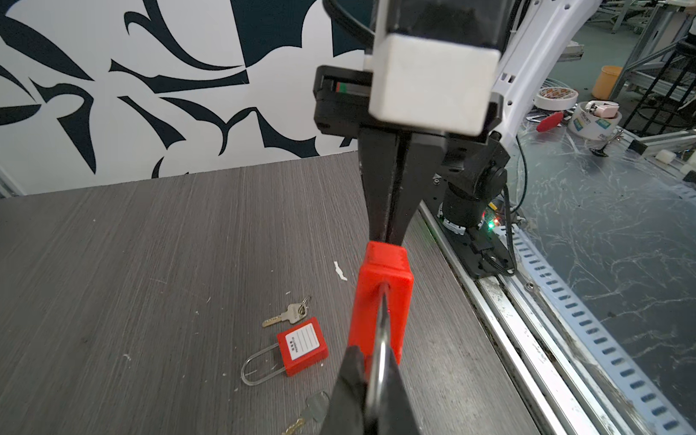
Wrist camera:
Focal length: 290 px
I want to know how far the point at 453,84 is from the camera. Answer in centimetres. About 7.2 cm.
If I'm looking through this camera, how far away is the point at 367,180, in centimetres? About 14.8 cm.
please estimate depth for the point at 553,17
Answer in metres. About 0.287 m.
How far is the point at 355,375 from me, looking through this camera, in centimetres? About 8.1 cm.
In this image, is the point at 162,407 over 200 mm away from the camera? Yes.
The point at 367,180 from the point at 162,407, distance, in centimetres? About 31.1 cm.
